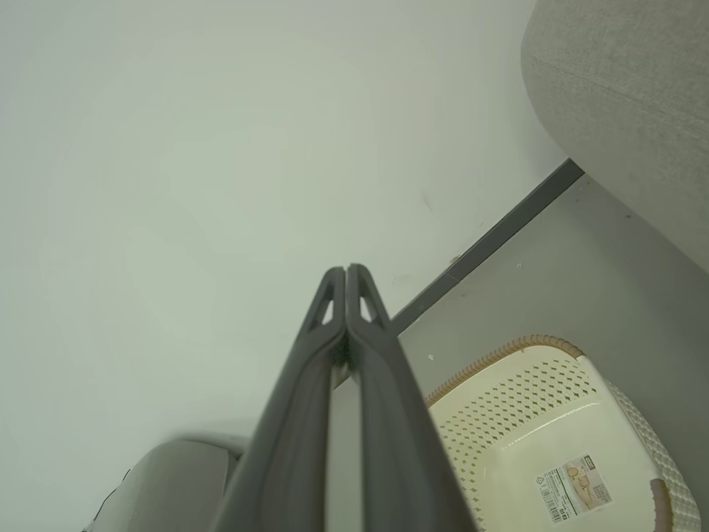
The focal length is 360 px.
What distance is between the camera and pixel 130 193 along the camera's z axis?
0.535m

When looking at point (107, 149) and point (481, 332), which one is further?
point (481, 332)

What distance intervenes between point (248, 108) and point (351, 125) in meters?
0.141

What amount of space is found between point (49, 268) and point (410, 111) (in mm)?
646

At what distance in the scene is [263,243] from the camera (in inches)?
24.32

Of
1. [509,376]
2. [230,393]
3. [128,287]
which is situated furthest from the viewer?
[230,393]

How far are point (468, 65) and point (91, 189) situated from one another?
1.828 feet

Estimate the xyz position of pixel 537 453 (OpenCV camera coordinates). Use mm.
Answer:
(240, 246, 471)

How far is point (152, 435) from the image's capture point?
3.052ft

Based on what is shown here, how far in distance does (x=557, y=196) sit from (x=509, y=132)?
15.6 centimetres

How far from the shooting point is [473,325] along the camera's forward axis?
0.668 metres

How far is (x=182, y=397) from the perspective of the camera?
0.853 metres

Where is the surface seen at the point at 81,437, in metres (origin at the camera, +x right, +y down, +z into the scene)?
(-0.753, 0.472, 0.904)

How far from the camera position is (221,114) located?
1.596ft

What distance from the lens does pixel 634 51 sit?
0.712 feet

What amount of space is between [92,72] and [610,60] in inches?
20.84

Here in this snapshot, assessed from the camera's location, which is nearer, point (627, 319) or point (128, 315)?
point (627, 319)

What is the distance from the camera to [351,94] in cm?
49.5

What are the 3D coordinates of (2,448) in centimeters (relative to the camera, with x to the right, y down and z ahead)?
(-93.2, 48.2, 83.3)

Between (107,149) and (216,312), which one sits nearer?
(107,149)

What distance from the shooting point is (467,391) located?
0.441m

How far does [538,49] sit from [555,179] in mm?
351

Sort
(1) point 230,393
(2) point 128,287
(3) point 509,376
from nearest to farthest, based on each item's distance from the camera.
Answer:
(3) point 509,376, (2) point 128,287, (1) point 230,393
